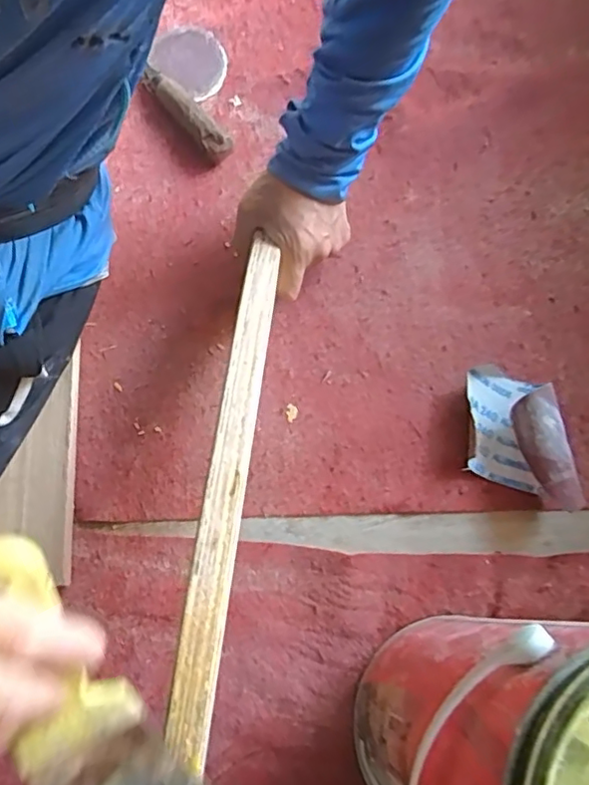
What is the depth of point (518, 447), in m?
0.479
